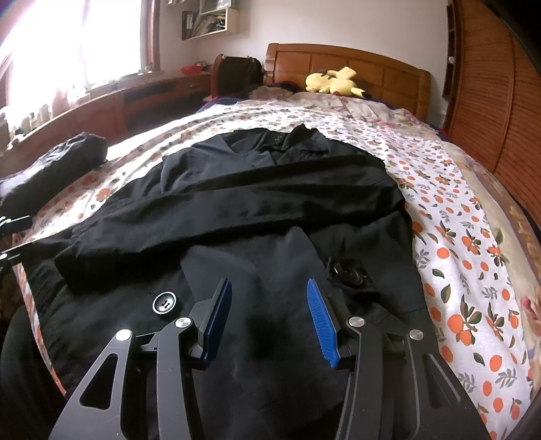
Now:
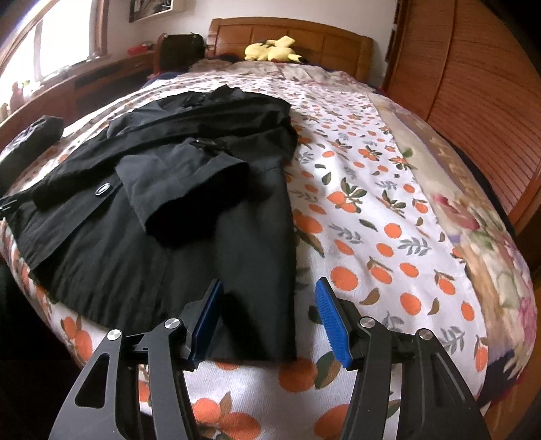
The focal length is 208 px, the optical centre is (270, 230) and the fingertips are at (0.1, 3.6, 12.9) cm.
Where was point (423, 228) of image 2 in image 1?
[513, 350]
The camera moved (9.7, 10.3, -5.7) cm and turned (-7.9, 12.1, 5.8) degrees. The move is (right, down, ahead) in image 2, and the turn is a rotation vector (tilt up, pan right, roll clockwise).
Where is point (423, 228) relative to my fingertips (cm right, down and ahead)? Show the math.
Same point in image 1: (513, 350)
Lens distortion: too large to triangulate
Depth: about 20.7 cm
Right of the camera: about 18.9 cm
Down from the camera: about -0.3 cm
From the fingertips = (right, down, depth) - fingertips = (18.9, -0.3, 20.7) - (0.1, 3.6, 12.9) = (18.8, -3.9, 7.8) cm
If I closed now, would that point be between the fingertips? no
